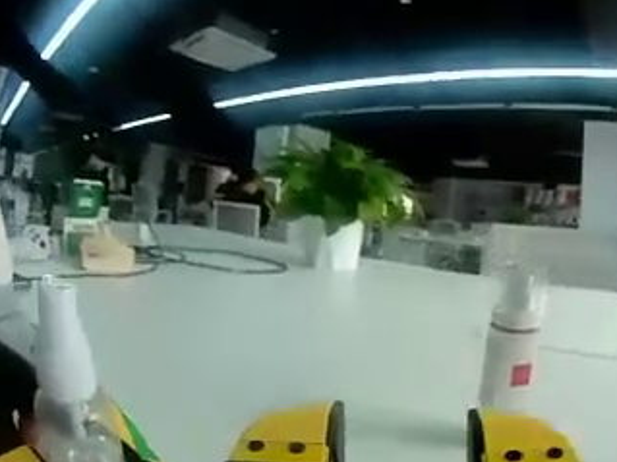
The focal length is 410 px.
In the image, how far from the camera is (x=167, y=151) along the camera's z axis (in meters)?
5.41

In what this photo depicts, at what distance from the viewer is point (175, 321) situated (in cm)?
46.9

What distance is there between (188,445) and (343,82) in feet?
14.90

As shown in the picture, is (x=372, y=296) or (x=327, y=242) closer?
(x=372, y=296)

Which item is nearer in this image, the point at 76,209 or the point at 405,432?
the point at 405,432

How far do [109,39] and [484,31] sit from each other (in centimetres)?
392.1

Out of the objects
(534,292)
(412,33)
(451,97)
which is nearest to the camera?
(534,292)

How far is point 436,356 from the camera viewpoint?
1.361 feet

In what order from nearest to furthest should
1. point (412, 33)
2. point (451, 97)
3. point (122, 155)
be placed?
1. point (412, 33)
2. point (451, 97)
3. point (122, 155)

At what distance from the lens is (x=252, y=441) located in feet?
0.29

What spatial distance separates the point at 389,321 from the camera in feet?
1.84

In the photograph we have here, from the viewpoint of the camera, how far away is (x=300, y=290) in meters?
0.75

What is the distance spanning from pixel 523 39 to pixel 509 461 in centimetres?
377.5

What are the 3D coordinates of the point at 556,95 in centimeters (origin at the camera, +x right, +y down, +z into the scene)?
(278.0, -158.4, 391.3)

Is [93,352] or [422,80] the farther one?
[422,80]

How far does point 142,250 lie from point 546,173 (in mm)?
5407

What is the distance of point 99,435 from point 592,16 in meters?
3.56

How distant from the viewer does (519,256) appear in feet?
3.61

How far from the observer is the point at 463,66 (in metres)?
3.61

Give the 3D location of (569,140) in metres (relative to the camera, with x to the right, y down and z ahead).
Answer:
(3.408, -1.219, 4.550)

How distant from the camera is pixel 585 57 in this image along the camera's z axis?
2.86 m

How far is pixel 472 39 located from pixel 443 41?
27.1cm

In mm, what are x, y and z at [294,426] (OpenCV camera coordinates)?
(-6, 48, 94)
